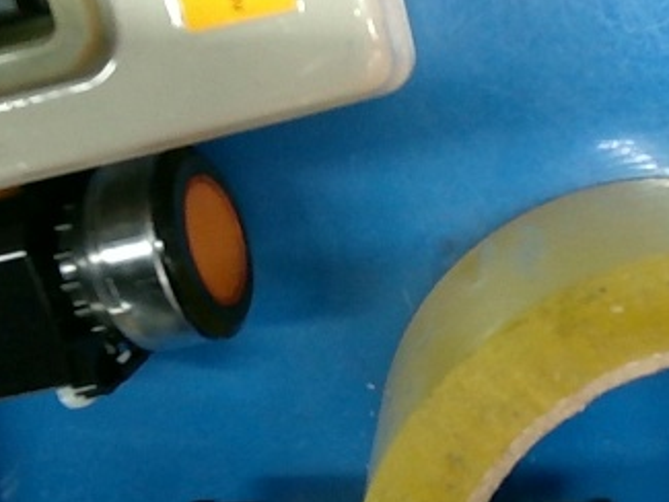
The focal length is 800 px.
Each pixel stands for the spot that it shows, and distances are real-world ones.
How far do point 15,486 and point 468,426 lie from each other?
117 millimetres

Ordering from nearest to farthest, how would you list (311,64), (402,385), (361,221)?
(311,64) < (402,385) < (361,221)

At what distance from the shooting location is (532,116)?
14.8cm

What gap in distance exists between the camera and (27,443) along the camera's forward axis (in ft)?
0.60

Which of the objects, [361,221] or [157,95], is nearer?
[157,95]

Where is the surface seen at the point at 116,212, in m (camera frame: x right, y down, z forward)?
(-0.033, -0.006, 0.130)

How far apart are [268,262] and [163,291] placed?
35mm

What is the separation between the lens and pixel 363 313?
0.537 feet

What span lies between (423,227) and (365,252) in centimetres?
1.3

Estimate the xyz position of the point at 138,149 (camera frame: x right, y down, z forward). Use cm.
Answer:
(-2.5, -1.3, 10.9)

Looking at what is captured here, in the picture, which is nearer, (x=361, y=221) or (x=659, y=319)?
(x=659, y=319)

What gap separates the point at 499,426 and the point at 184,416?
84 millimetres

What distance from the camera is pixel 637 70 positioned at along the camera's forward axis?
14.3cm

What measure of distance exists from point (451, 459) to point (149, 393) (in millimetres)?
81

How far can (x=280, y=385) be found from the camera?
0.17 m

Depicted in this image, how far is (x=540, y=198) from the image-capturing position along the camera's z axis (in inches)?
6.00

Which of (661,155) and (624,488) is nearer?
(661,155)

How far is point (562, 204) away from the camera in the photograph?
14.6cm

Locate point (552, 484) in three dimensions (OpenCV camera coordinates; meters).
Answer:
(0.048, 0.051, 0.170)

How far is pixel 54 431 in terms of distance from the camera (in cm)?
18.0

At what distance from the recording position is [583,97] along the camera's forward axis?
5.73 inches

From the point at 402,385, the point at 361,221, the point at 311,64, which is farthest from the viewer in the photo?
the point at 361,221
